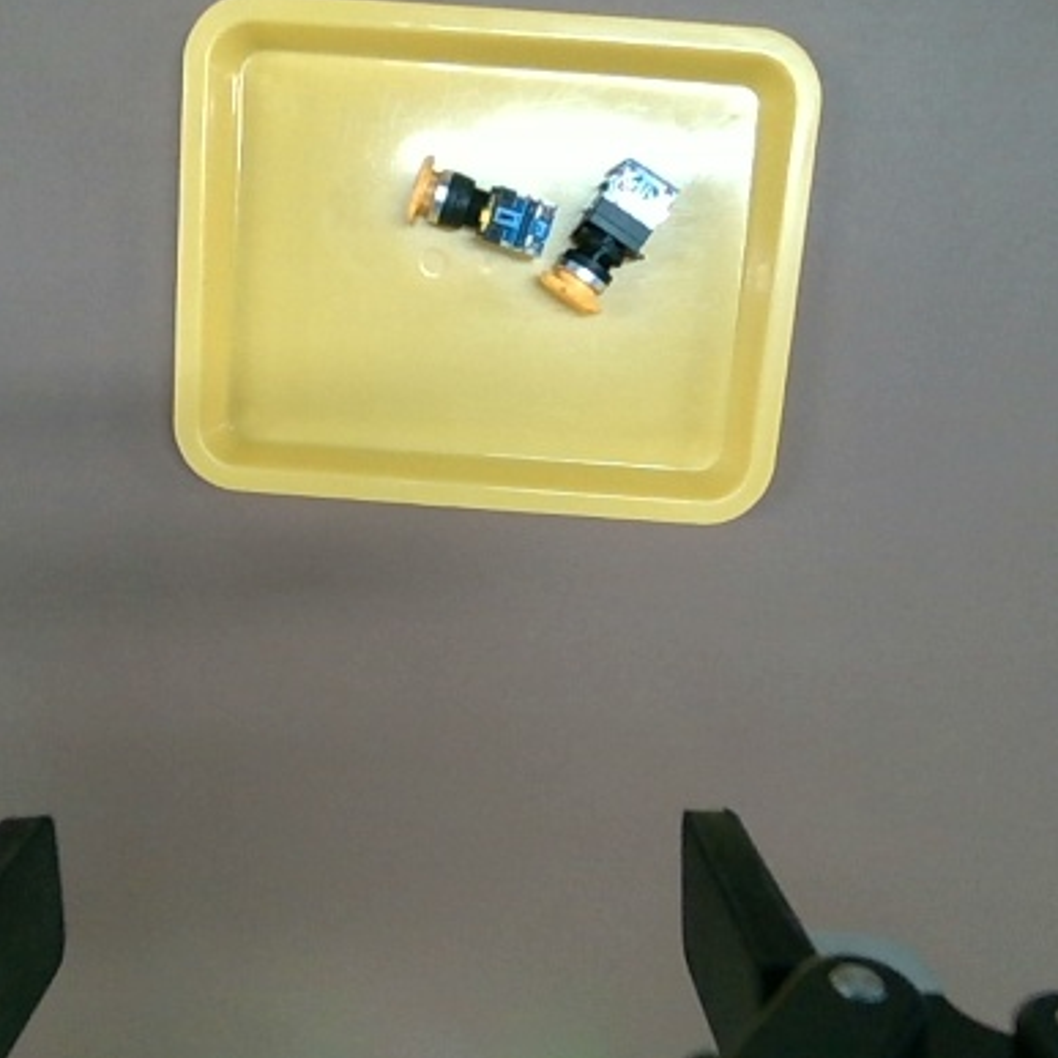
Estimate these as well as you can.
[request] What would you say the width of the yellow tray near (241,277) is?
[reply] Roughly 0.333 metres
